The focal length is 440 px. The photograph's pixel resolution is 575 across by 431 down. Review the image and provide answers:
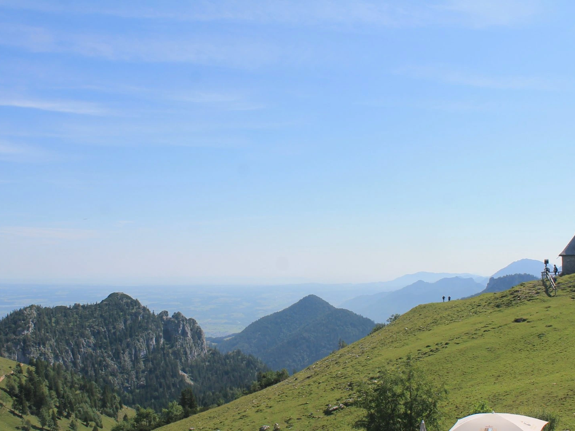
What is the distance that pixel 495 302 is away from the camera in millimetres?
71246

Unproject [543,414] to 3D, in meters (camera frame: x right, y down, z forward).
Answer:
(14.99, 11.69, 26.43)

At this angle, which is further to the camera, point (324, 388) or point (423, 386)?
point (324, 388)

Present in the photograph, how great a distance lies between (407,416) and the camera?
27856mm

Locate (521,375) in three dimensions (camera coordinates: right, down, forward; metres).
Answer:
(20.51, 14.01, 39.42)

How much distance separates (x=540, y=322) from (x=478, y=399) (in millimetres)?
22849

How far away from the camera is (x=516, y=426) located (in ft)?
69.5

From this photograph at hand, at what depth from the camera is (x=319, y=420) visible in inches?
1671

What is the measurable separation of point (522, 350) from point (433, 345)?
1266 centimetres

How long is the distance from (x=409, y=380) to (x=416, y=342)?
119ft

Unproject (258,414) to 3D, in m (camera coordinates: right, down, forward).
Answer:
(-3.38, 23.23, 51.36)

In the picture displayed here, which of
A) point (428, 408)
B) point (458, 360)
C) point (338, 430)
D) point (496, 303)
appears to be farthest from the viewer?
point (496, 303)

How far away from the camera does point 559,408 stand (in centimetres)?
2925

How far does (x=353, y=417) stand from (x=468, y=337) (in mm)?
22409

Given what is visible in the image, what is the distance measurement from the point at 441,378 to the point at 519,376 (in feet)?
24.8

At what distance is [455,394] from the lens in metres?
39.0

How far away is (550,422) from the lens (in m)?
25.3

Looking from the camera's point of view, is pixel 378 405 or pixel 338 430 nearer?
pixel 378 405

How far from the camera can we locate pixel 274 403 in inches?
2166

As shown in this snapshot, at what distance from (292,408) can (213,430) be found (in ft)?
31.2

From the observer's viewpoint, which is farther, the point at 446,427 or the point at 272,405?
the point at 272,405

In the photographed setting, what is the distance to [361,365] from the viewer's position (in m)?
58.9

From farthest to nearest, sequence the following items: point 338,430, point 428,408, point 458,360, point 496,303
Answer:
1. point 496,303
2. point 458,360
3. point 338,430
4. point 428,408
